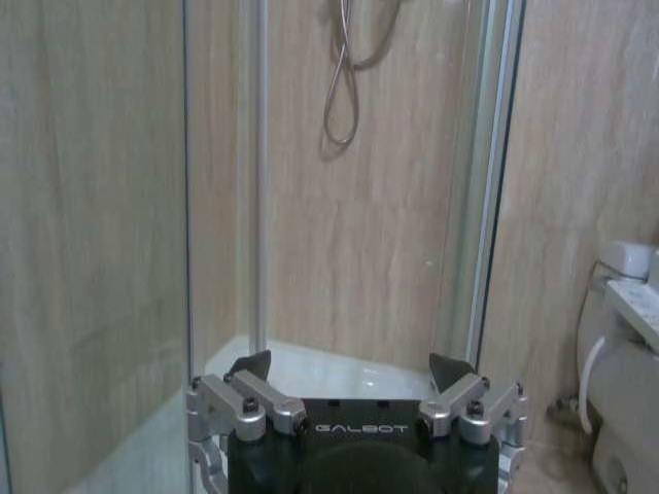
Which sits closer to the camera, the surface at x=118, y=387 or the surface at x=286, y=351, in this frame?
surface at x=118, y=387
Give me the depth of the surface at x=87, y=319. Report lengths in centimeters. No need to be exact. Digits only.
57
The surface at x=336, y=186 is how far from the camera? Report lengths in centimeters. No need to be exact. Digits only.
119
The surface at x=452, y=269 — depth? Report lengths in centimeters. No need to be exact. Digits only.
114
Please determine how far apart the surface at x=118, y=387 and the surface at x=402, y=218 are. Report lengths in centimeters. No need to be exact. Digits only.
87
How far apart are the surface at x=87, y=319 and the surface at x=336, y=186 in real space, point to point? Report lengths in centimeters. No need to be exact. Digits only.
80
200 cm — is the surface at x=496, y=280 closer than that to the camera?
yes
